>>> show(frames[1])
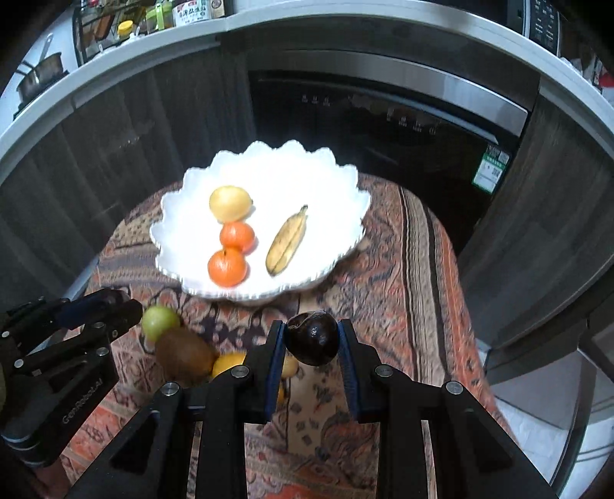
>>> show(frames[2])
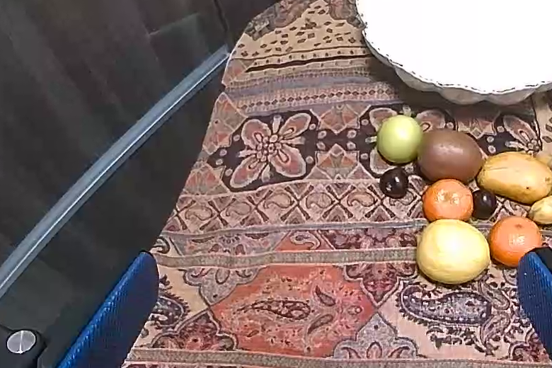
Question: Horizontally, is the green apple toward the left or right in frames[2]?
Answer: right

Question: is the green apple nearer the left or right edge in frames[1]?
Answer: left

